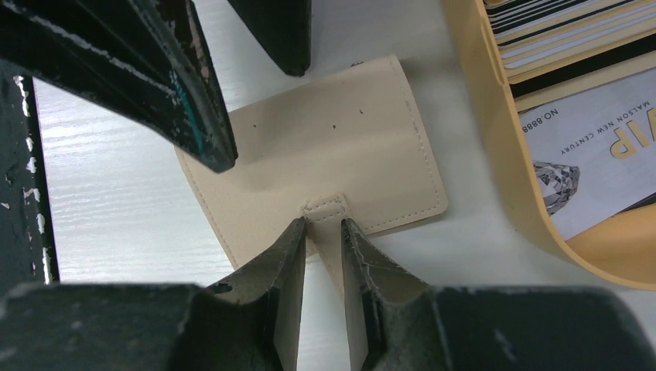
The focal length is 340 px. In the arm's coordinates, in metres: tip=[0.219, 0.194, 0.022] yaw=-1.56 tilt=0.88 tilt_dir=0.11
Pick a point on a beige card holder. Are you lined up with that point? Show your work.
Beige card holder: pixel (331, 139)
Going straight down, the gripper lands at: (322, 224)
Gap right in the picture ≈ 0.004 m
Gap up in the picture ≈ 0.037 m
Picture right, in the arm's axes = (cos(yaw), sin(yaw)) = (cos(-1.56), sin(-1.56)) = (0.011, -1.000)
Picture up, in the arm's axes = (-sin(yaw), cos(yaw)) = (1.000, 0.011)
Move = gap right × picture right + gap up × picture up = 0.004 × (0.011, -1.000) + 0.037 × (1.000, 0.011) = (0.037, -0.004) m
Goal = tip + move = (0.219, 0.194) + (0.037, -0.004) = (0.256, 0.190) m
Length of the move = √(0.037² + (-0.004)²) = 0.037 m
Lined up (within 0.02 m)? 0.037 ≥ 0.02, so no
